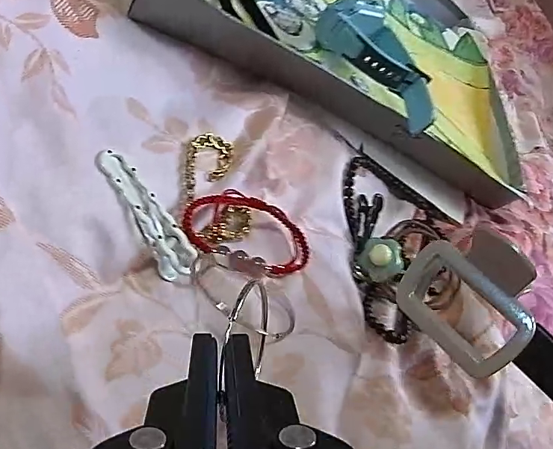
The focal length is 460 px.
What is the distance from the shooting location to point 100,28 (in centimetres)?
19.3

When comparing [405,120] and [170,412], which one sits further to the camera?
[405,120]

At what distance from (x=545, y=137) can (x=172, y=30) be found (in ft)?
2.404

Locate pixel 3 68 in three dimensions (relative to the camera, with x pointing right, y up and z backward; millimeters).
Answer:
(-105, 62, -149)

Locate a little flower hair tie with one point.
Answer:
(377, 258)

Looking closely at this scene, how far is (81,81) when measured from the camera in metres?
0.175

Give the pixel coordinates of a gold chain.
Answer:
(190, 181)

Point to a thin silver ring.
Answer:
(253, 320)

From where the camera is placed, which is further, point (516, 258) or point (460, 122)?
point (460, 122)

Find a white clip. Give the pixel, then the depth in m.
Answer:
[143,216], 0.170 m

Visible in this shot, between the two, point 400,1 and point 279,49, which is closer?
point 279,49

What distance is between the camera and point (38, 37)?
6.53 inches

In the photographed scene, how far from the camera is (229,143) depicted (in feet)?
0.703

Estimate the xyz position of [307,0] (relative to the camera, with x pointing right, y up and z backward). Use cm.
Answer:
(2.7, 16.8, -31.7)

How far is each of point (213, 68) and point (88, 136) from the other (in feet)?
0.301

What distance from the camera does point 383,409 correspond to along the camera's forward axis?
0.187 meters

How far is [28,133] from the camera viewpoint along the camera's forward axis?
14.8 cm

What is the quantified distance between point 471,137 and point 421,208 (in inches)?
5.21

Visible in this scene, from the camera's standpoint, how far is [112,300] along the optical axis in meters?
0.147

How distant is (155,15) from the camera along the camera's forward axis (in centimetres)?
21.0

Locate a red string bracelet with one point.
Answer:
(248,231)

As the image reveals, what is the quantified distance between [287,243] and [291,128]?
69 mm
